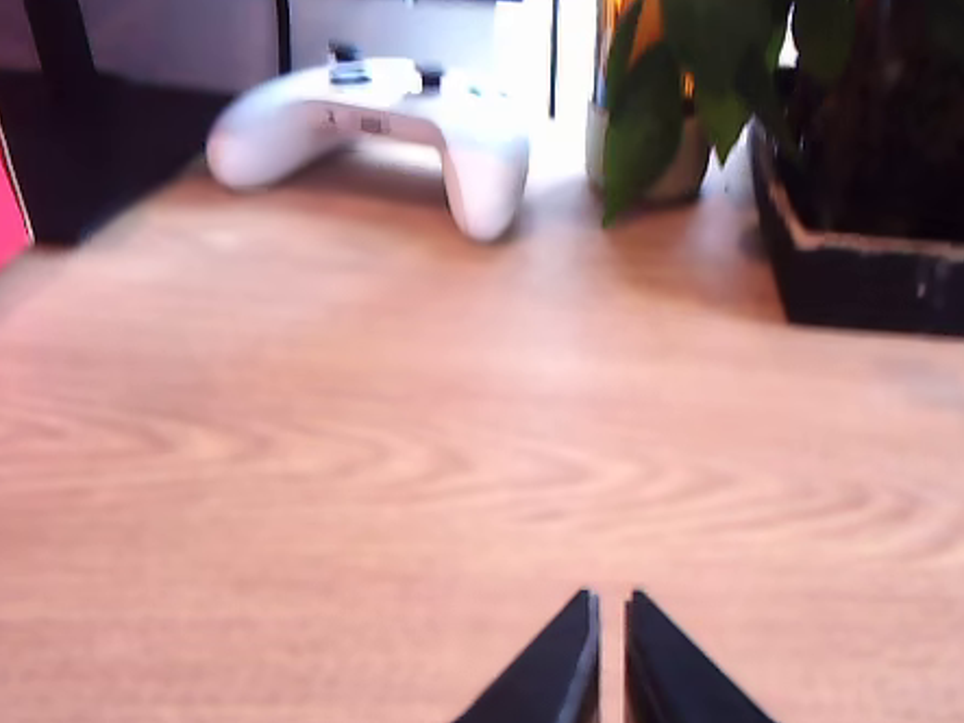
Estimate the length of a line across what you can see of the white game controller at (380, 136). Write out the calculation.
True span: about 14.9 cm
Endpoints: (231, 105), (527, 168)
Span in the image = sqrt((527 - 231)^2 + (168 - 105)^2) = 303 px
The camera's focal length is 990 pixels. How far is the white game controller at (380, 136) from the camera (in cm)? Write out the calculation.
Depth = focal length * true span / span in the image = 990 * 14.9 / 303 = 48.7 cm
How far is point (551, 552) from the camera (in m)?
0.296
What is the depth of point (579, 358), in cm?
38.3
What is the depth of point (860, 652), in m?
0.272
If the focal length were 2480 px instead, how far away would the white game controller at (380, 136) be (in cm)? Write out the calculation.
Depth = focal length * true span / span in the image = 2480 * 14.9 / 303 = 122.0 cm
